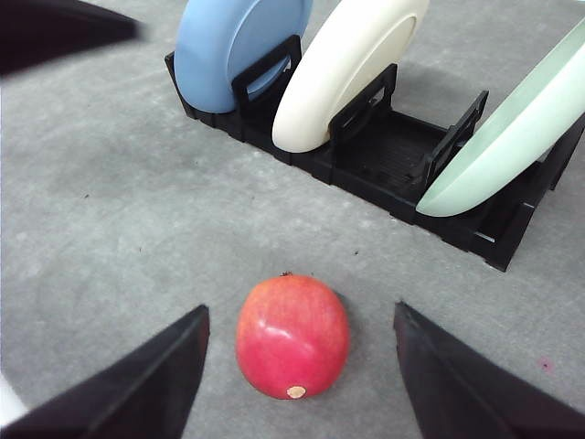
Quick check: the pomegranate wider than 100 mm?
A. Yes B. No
B
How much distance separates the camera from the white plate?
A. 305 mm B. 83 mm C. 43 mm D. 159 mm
A
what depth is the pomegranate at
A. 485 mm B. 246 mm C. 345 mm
B
